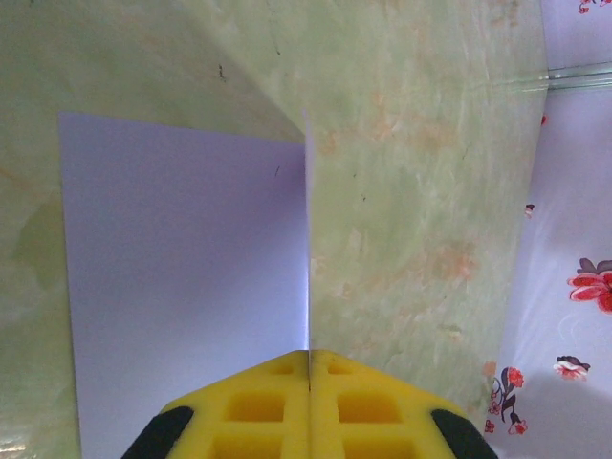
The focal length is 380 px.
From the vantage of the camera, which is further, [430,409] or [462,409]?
[462,409]

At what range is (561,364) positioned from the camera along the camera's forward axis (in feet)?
1.941

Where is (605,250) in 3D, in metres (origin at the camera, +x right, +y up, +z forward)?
(0.478, -0.033, 0.593)

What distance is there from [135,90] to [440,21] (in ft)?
0.767

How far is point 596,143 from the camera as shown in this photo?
637mm

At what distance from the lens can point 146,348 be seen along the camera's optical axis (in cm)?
11.5

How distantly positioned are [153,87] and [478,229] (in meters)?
0.378

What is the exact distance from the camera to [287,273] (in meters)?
0.163

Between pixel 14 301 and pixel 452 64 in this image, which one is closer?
pixel 14 301

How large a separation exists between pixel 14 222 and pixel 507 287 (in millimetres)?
629

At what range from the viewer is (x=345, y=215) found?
0.193m

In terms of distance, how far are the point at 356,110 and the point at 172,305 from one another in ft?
0.421

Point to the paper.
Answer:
[183, 277]

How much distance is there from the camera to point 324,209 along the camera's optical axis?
178 millimetres

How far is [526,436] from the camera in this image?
23.53 inches

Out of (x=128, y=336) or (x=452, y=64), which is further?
(x=452, y=64)

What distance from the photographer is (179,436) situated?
0.056m

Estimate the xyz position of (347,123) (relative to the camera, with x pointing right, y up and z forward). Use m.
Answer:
(0.020, 0.052, 0.184)
